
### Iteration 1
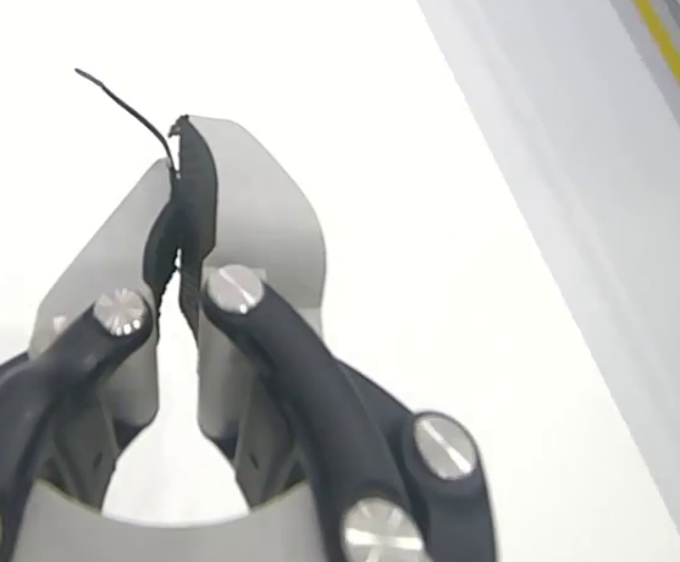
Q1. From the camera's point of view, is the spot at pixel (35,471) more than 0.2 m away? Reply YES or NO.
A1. NO

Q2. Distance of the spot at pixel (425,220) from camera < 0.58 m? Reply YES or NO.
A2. YES

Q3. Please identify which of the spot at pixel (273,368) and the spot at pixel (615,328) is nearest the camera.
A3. Between the spot at pixel (273,368) and the spot at pixel (615,328), the lens is nearest to the spot at pixel (273,368).


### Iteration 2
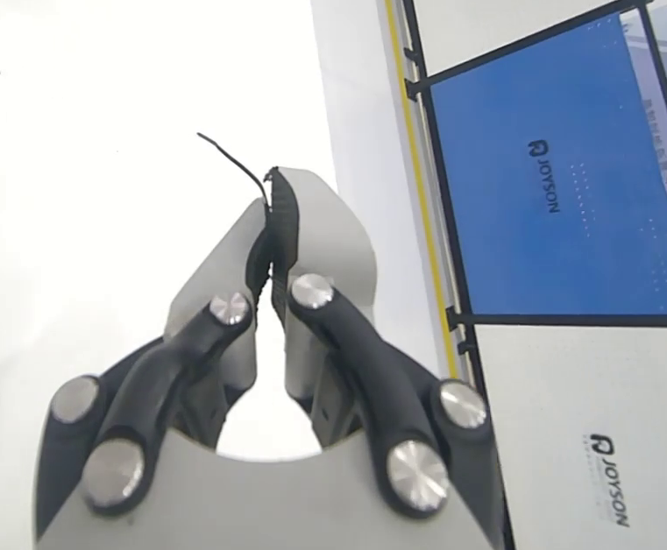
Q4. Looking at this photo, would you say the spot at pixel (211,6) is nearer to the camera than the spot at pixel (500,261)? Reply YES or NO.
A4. YES

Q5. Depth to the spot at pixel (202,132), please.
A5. The camera sees the spot at pixel (202,132) at a depth of 0.329 m.

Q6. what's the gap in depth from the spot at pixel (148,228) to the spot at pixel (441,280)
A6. Depth-wise, the spot at pixel (441,280) exceeds the spot at pixel (148,228) by 1.720 m.

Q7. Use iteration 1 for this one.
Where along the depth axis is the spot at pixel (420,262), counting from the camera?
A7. The camera sees the spot at pixel (420,262) at a depth of 0.416 m.

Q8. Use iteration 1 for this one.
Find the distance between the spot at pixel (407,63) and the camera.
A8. The spot at pixel (407,63) sits 0.424 m from the camera.

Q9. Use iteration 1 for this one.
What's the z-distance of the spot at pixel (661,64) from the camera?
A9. From the lens, the spot at pixel (661,64) is about 1.640 m away.

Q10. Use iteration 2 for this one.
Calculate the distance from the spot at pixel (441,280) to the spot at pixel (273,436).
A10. In the real scene, the spot at pixel (441,280) and the spot at pixel (273,436) are separated by 1.725 m, point to point.

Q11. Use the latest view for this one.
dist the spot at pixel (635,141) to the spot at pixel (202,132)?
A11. From the spot at pixel (635,141) to the spot at pixel (202,132) it is 1.840 m.

